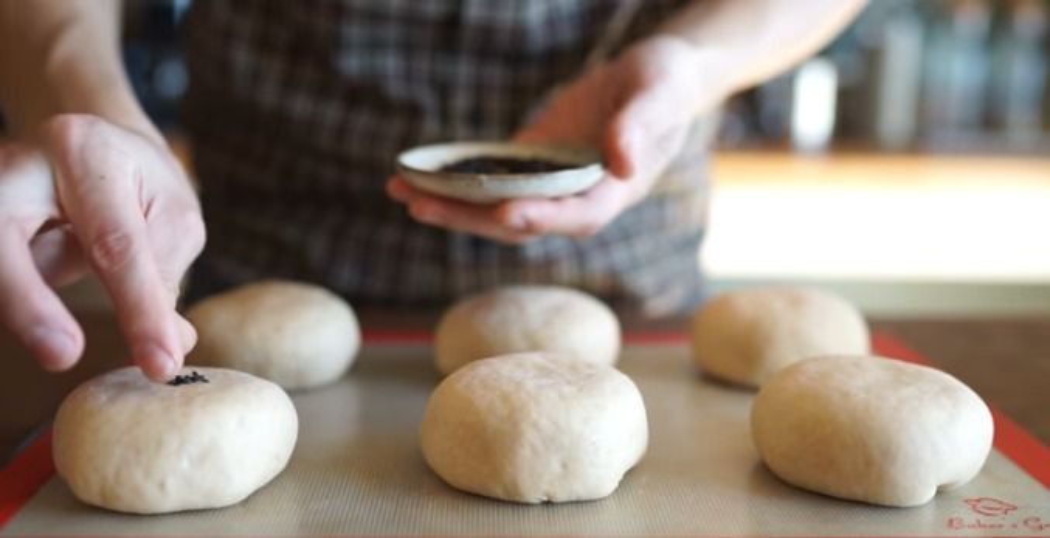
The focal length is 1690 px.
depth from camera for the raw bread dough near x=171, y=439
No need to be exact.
About 66 centimeters.
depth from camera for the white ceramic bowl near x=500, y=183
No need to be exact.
About 73 centimeters.
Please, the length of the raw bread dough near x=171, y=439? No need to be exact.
About 9 centimeters.
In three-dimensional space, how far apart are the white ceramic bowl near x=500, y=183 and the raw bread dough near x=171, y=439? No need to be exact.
About 18 centimeters.
